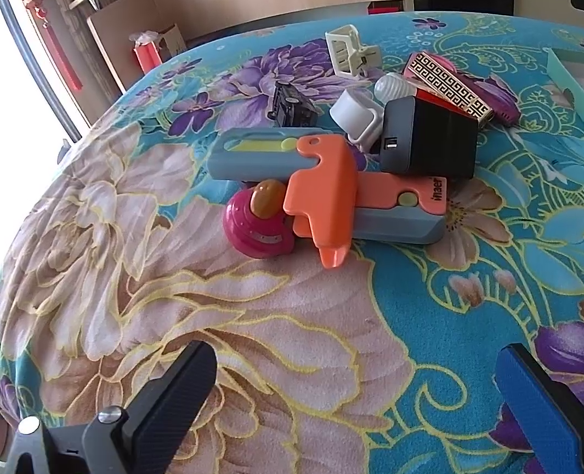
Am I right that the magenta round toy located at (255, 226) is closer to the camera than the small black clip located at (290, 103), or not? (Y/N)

Y

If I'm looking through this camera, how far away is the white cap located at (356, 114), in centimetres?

18.5 cm

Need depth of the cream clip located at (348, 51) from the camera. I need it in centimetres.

27.2 cm

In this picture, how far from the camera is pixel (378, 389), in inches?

5.0 in

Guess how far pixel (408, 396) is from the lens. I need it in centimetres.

12.0 cm

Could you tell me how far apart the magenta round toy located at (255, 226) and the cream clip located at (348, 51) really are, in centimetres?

20.7 cm

